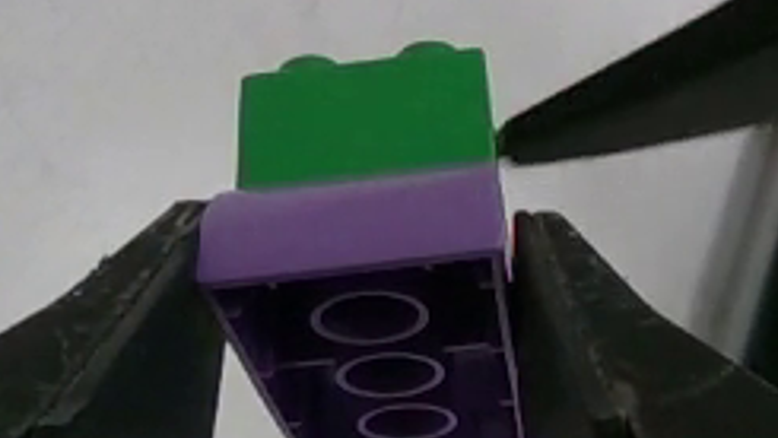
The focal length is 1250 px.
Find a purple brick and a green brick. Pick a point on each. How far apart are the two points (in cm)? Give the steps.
Purple brick: pixel (366, 366), depth ~ 15.9 cm
Green brick: pixel (366, 112), depth ~ 15.2 cm
Offset across the image ~ 3.2 cm
Depth offset = 15.9 - 15.2 = 0.7 cm
Distance = sqrt(offset across the image**2 + depth offset**2) = sqrt(3.2**2 + 0.7**2) = 3.3 cm
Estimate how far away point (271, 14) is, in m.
0.45
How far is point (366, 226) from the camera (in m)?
0.13
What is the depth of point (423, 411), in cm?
16.6
